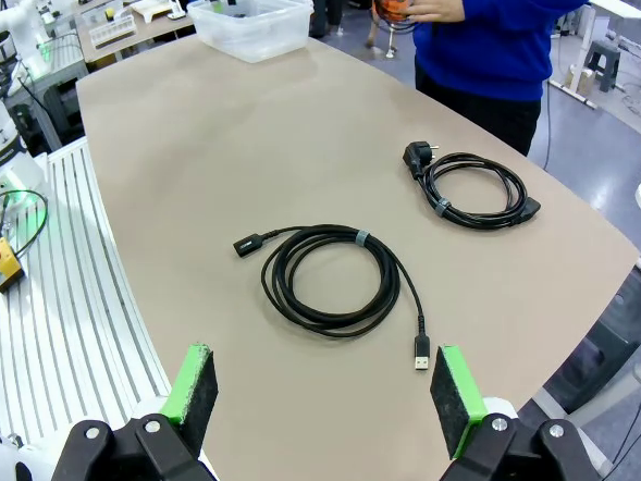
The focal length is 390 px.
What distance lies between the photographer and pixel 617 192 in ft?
6.070

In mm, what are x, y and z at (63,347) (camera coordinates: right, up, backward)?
(-419, -172, -536)

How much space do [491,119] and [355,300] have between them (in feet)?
2.069

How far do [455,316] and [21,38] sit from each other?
2.068m

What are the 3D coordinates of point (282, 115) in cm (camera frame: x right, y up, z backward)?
(-6.5, 21.7, -66.6)

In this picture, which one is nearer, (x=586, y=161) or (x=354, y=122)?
(x=354, y=122)

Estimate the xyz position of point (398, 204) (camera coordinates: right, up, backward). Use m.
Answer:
(0.102, 0.048, -0.509)

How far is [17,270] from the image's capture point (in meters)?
0.620

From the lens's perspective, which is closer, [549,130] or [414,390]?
[414,390]

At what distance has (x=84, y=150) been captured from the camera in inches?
36.30

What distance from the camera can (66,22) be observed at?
2555 mm

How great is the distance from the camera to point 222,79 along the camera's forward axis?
0.787m

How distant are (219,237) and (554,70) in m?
3.578

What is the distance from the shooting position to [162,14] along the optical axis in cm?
182.0

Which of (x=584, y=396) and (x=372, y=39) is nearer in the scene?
(x=584, y=396)

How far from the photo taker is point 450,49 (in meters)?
0.740

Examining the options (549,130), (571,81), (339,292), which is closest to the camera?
(339,292)

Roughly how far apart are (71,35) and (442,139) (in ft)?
8.500

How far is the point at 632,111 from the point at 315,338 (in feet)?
12.171

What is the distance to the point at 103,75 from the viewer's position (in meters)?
0.902

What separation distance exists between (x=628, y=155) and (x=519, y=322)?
2.676m

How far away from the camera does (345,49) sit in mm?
3044

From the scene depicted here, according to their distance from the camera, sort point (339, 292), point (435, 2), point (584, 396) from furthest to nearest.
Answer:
point (584, 396), point (435, 2), point (339, 292)
